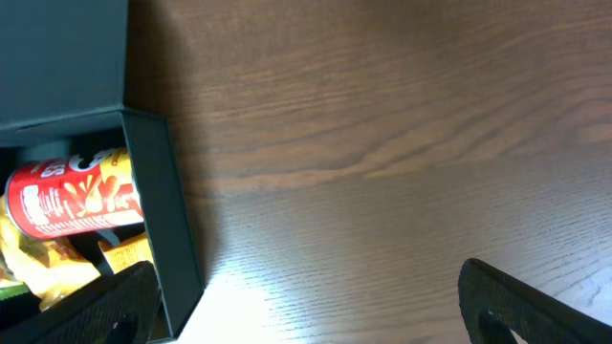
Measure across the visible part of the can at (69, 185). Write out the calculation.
Real span: about 5.6 cm
Opposite edges: (64, 158), (78, 233)
Span in pixels = sqrt((78 - 64)^2 + (233 - 158)^2) = 76 px
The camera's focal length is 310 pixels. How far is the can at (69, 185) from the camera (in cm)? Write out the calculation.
Depth = focal length * real span / span in pixels = 310 * 5.6 / 76 = 22.8 cm
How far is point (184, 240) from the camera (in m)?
0.26
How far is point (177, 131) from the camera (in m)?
0.30
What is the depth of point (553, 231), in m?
0.33
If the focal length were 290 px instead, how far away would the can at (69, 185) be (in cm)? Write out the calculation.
Depth = focal length * real span / span in pixels = 290 * 5.6 / 76 = 21.4 cm
